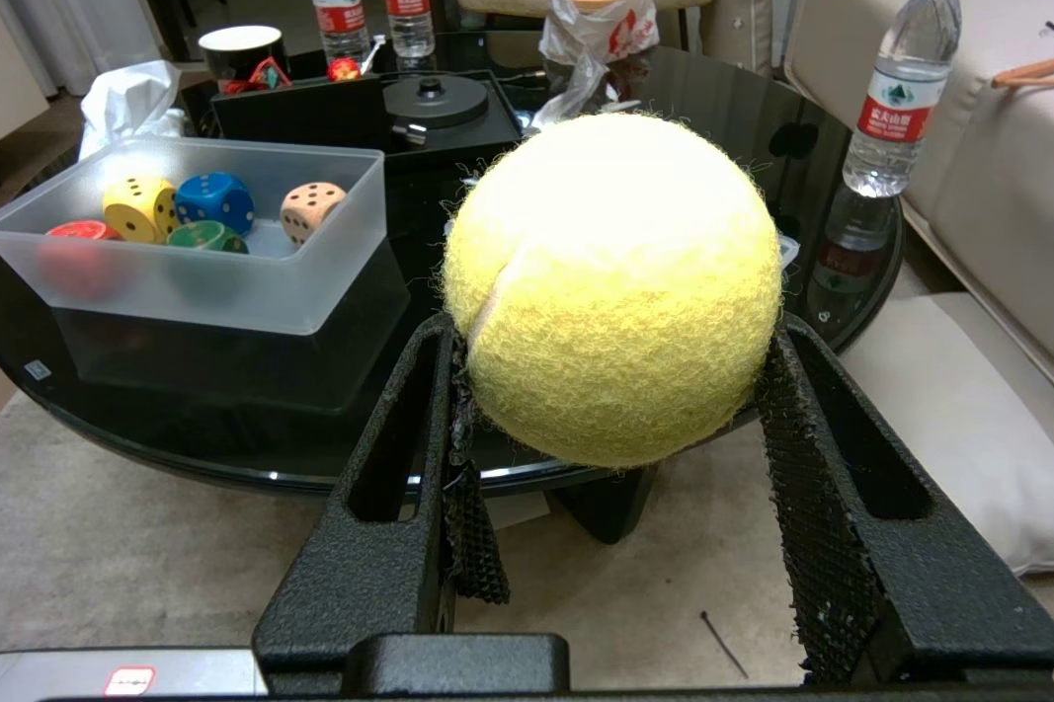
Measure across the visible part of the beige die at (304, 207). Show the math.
Actual size ≈ 5.4 cm
Endpoints: (285, 231), (326, 183)
Size in the image = √((326 - 285)² + (231 - 183)²) = 63 px
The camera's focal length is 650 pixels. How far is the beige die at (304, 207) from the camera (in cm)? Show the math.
Distance from the camera = focal length · actual size / size in the image = 650 · 5.4 / 63 = 55.7 cm
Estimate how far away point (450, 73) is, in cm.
85.6
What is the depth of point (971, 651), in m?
0.06
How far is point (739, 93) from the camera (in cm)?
86.0
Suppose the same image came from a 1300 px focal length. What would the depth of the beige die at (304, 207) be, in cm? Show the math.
Distance from the camera = focal length · actual size / size in the image = 1300 · 5.4 / 63 = 111.4 cm
